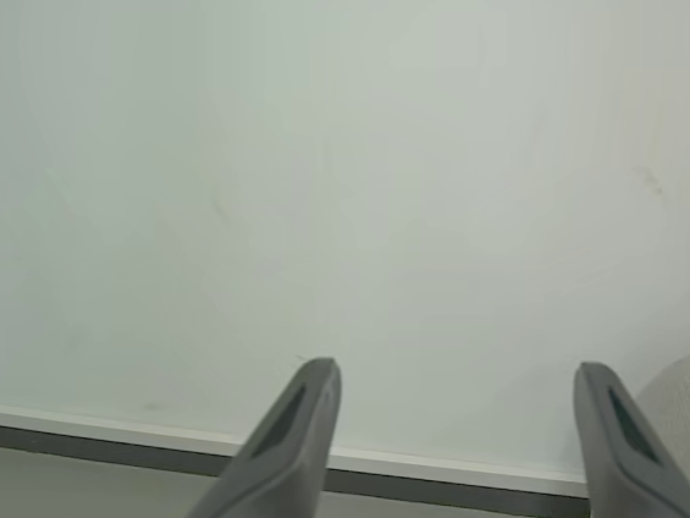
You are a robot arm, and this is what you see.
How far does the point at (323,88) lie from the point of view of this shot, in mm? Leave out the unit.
590
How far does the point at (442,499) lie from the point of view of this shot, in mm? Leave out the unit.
718
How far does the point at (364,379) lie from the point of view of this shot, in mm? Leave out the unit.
695
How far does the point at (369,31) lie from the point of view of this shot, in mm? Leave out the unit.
560
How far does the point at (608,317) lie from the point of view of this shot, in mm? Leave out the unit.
579
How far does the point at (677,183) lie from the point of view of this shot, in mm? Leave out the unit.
517
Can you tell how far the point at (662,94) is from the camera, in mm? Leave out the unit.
498
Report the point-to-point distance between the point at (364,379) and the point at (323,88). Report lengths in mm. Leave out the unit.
316
